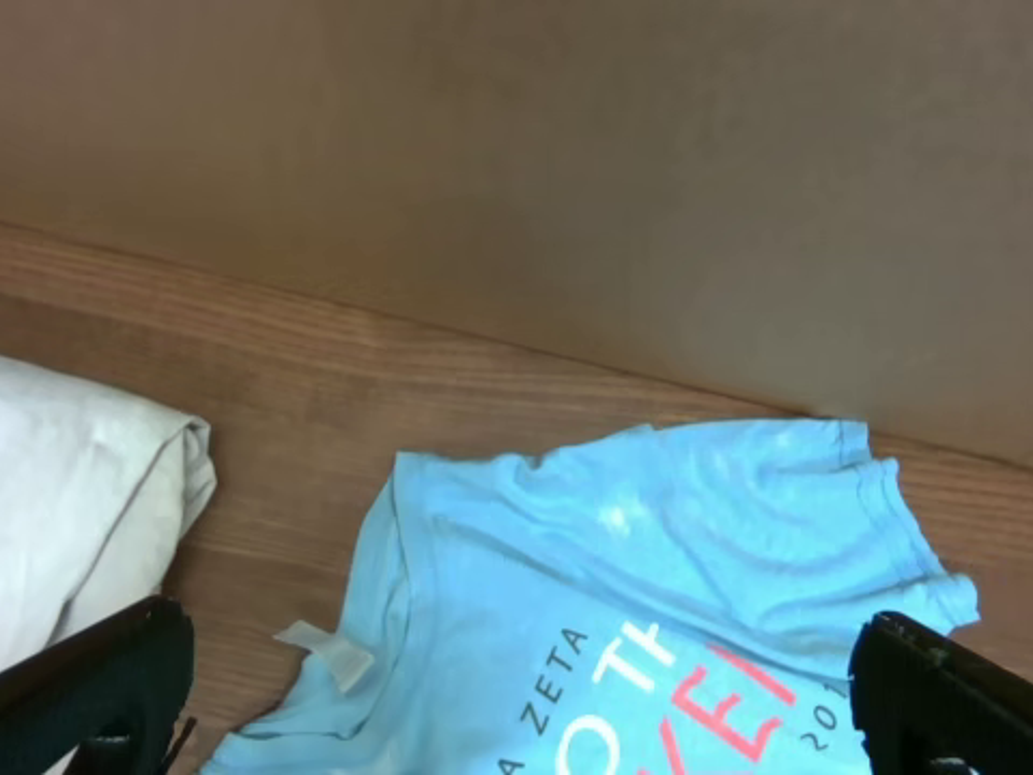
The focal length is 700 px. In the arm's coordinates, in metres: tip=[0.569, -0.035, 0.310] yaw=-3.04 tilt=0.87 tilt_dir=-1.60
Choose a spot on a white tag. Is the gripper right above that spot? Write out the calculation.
White tag: at (345, 657)
Where the gripper would land: (434, 671)
Error right in the image: about -0.048 m
Error up in the image: about 0.006 m
Image right, in the arm's axes = (cos(yaw), sin(yaw)) = (cos(-3.04), sin(-3.04)) = (-0.995, -0.101)
Image up, in the arm's axes = (-sin(yaw), cos(yaw)) = (0.101, -0.995)
Move = error right * image right + error up * image up = -0.048 * (-0.995, -0.101) + 0.006 * (0.101, -0.995) = (0.048, -0.001) m
Target = tip + move = (0.569, -0.035) + (0.048, -0.001) = (0.617, -0.036) m
Length of the move = sqrt(0.048^2 + (-0.001)^2) = 0.048 m
Lined up (within 0.02 m)? 0.048 >= 0.02, so no
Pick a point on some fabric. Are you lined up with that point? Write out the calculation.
Fabric: at (618, 593)
Where the gripper would land: (434, 671)
Error right in the image: about 0.104 m
Error up in the image: about 0.045 m
Image right, in the arm's axes = (cos(yaw), sin(yaw)) = (cos(-3.04), sin(-3.04)) = (-0.995, -0.101)
Image up, in the arm's axes = (-sin(yaw), cos(yaw)) = (0.101, -0.995)
Move = error right * image right + error up * image up = 0.104 * (-0.995, -0.101) + 0.045 * (0.101, -0.995) = (-0.099, -0.055) m
Target = tip + move = (0.569, -0.035) + (-0.099, -0.055) = (0.470, -0.090) m
Length of the move = sqrt((-0.099)^2 + (-0.055)^2) = 0.113 m
Lined up (within 0.02 m)? 0.113 >= 0.02, so no
